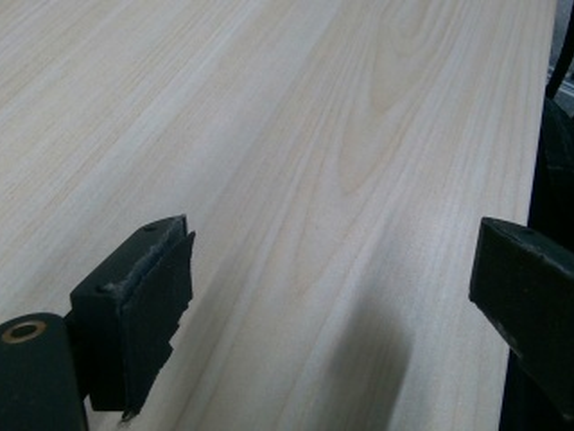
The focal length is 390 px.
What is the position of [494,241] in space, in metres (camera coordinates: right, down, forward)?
(0.047, 0.006, 0.086)

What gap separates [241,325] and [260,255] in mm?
23

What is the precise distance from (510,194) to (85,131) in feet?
0.530

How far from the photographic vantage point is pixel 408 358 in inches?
4.70

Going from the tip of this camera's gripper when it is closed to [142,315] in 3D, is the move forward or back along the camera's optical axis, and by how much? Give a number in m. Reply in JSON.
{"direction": "back", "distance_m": 0.044}

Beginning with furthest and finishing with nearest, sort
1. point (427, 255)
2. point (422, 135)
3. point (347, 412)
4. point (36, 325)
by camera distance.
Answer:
point (422, 135) > point (427, 255) > point (347, 412) > point (36, 325)

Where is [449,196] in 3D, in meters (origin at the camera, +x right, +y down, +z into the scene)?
(0.062, -0.007, 0.148)

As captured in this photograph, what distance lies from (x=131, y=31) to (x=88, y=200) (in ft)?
0.257

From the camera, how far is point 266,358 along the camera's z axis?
114 mm

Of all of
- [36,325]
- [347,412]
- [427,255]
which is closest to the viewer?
[36,325]

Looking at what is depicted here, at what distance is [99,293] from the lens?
6.3 cm

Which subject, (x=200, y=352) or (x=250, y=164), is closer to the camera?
(x=200, y=352)

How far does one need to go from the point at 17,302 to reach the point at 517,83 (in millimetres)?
217

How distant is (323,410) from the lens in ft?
0.361

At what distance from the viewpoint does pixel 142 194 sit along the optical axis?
131 mm

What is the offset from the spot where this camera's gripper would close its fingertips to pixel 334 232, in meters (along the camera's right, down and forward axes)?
(0.004, -0.002, 0.021)

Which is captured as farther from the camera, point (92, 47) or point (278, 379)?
point (92, 47)

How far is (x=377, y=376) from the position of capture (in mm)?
116

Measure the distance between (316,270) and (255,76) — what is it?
85 mm

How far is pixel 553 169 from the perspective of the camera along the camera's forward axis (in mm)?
238

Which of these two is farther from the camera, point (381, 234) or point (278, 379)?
point (381, 234)

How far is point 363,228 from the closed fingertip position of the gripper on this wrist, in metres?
0.027

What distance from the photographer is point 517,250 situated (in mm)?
79

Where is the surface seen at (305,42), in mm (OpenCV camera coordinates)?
(8, -77, 172)

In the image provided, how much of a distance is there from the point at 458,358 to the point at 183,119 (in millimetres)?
126

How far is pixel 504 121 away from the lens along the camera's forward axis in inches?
6.65

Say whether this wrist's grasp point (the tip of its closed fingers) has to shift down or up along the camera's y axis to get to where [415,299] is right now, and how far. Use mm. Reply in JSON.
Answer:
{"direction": "down", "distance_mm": 20}
